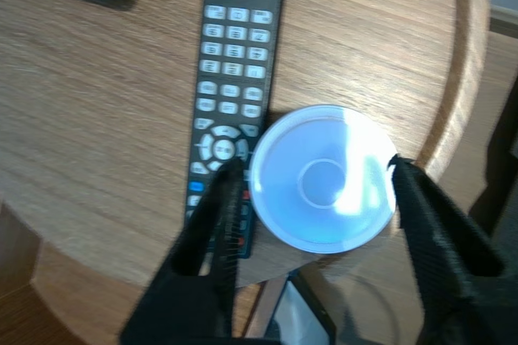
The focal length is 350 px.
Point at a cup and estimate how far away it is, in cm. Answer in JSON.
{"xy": [323, 196], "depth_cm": 17.9}
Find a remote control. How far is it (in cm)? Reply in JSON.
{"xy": [242, 4], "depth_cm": 20.7}
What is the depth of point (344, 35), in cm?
21.8
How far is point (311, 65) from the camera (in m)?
0.223
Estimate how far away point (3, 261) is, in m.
0.339
